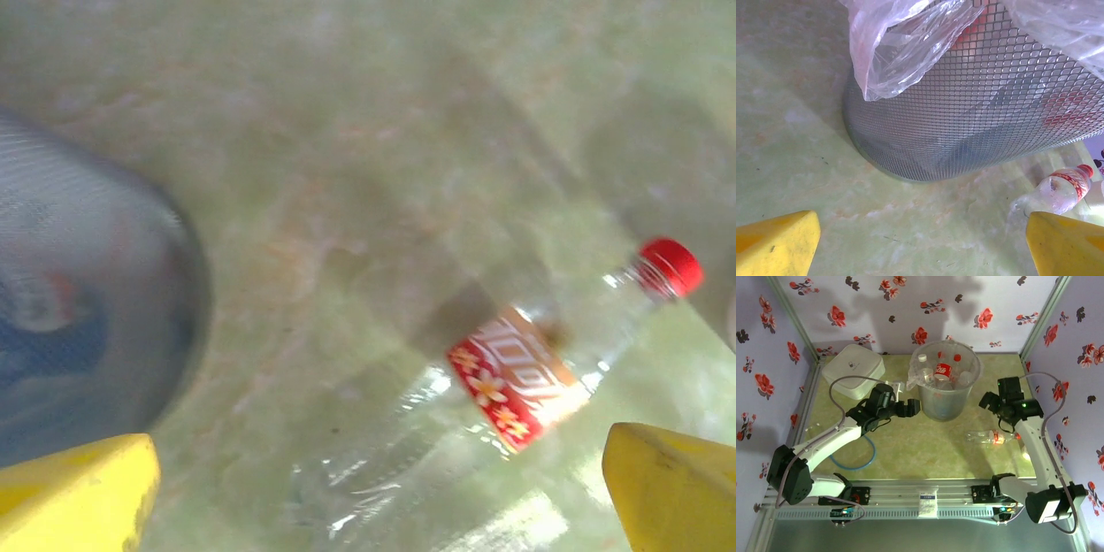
**Which one is farther, camera-wise: the table at [344, 139] or the red cap at [670, 266]?**
The table

**In this photo, does the loose bottle at [508, 384] lie less than 13 cm from the point the shot was taken from? Reply YES or NO.**
NO

**Which of point [140, 485] or point [327, 427] is the shorter distance from the camera?**
Point [140, 485]

**Which object lies further away from the lens, point [227, 344] or point [584, 351]?**
Point [227, 344]

**i need the depth for point [119, 104]
I need it in centimetres.**
33.5 cm

